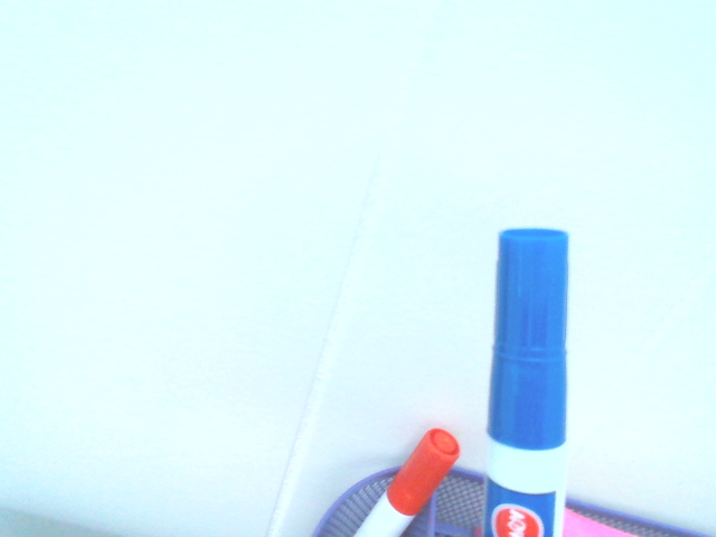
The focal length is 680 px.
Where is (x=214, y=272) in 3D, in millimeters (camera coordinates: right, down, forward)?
(-53, 4, 248)

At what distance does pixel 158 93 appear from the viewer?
21.2 cm

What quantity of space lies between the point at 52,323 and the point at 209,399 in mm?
69

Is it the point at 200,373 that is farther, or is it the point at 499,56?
the point at 200,373

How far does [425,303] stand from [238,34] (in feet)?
0.368

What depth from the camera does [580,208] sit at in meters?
0.223

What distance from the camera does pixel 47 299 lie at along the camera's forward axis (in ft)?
0.860

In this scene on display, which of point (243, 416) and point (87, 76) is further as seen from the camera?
point (243, 416)

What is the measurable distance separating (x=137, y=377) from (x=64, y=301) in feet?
0.143

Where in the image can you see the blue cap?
(531, 336)

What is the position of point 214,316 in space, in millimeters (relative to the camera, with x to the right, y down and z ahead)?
(-55, 20, 260)

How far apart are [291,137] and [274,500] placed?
0.598 feet

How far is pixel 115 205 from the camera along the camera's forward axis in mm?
236

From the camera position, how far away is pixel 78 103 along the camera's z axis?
0.710 ft

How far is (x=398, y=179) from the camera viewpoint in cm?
22.2

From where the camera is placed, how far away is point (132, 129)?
220mm

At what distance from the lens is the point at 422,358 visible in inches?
10.32
